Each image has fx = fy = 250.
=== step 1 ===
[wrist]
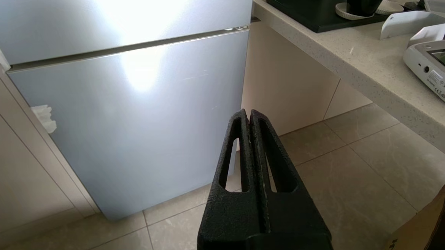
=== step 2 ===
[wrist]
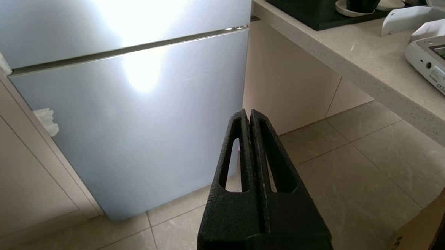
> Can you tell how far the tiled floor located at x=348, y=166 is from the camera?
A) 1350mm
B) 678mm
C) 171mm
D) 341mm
A) 1350mm
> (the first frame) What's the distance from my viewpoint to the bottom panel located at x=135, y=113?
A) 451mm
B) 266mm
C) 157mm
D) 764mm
D) 764mm
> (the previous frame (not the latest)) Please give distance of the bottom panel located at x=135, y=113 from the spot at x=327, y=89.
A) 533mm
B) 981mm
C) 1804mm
B) 981mm
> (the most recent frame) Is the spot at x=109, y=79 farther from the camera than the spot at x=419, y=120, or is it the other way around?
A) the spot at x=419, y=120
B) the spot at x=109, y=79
B) the spot at x=109, y=79
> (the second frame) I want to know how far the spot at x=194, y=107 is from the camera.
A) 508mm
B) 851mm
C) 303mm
B) 851mm
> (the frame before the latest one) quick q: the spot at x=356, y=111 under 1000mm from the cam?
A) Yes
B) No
B) No
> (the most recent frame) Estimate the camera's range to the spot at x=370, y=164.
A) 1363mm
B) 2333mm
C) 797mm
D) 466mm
A) 1363mm
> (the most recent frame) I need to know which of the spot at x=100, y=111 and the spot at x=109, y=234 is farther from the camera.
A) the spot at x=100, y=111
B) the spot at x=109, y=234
B) the spot at x=109, y=234
